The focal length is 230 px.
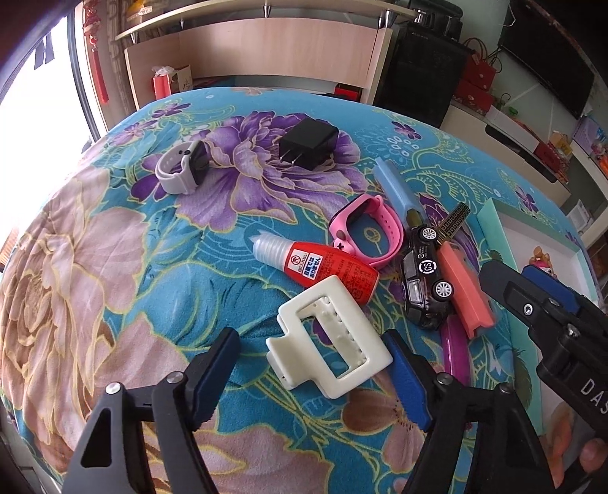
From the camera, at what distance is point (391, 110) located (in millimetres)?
946

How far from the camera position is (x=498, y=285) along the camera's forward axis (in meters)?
0.090

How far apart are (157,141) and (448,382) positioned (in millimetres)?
338

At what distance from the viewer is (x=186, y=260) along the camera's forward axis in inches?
5.49

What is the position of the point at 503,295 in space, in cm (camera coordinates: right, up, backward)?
(9.9, -1.4, -8.7)

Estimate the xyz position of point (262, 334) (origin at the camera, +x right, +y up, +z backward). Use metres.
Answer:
(-0.025, -0.036, -0.121)

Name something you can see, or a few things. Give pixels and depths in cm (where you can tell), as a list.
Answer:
- black toy car (426, 281): 12.2 cm
- grey smartwatch (182, 167)
- red glue bottle (327, 272)
- salmon utility knife (466, 291): 12.4 cm
- black charger plug (310, 143): 18.7 cm
- pink watch band (367, 236)

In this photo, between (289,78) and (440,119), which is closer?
(440,119)

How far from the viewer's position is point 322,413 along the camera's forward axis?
0.337 ft

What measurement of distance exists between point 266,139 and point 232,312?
191 millimetres

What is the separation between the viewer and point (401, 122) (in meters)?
0.278

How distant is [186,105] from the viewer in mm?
269

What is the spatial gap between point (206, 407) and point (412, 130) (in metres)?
0.372

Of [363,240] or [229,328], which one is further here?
[363,240]

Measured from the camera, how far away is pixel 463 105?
0.869 m

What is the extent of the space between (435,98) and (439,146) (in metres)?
0.974

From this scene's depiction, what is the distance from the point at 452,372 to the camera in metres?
0.114
